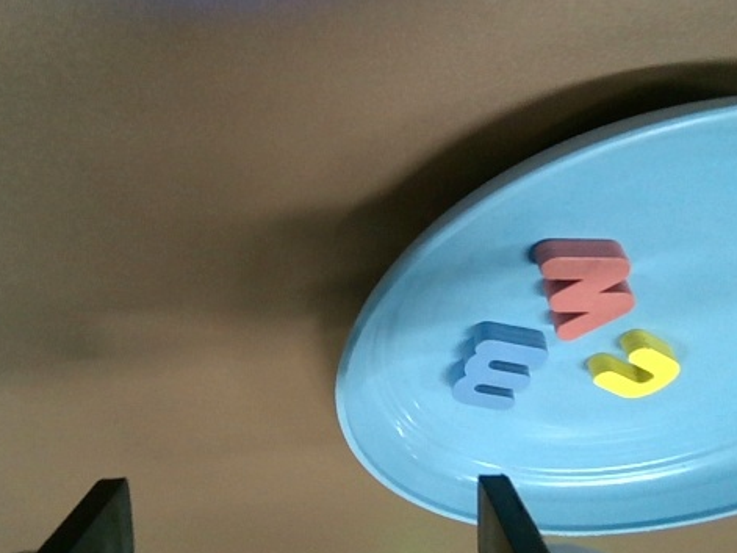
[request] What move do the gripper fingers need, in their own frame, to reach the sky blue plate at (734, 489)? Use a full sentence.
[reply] Using the gripper's own axes, the move from the fingertips to the sky blue plate at (734, 489) is 162 millimeters to the right, 35 millimeters down and 64 millimeters forward.
